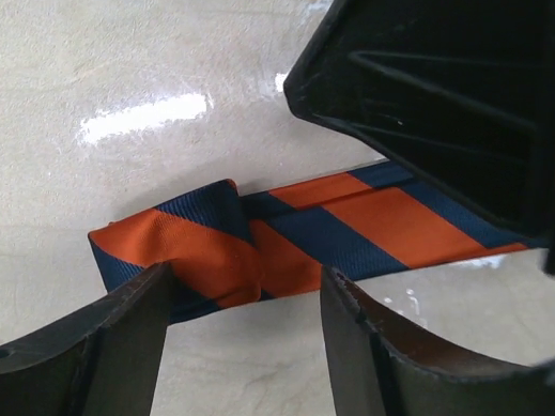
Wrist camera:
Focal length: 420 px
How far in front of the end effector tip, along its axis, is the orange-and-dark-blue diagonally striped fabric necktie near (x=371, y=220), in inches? To be level with the orange-and-dark-blue diagonally striped fabric necktie near (x=371, y=220), the gripper must still advance 1.1 in.
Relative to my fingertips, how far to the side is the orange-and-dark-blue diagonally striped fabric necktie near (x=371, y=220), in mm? The off-center distance of the orange-and-dark-blue diagonally striped fabric necktie near (x=371, y=220) from the gripper centerline is 50 mm right.
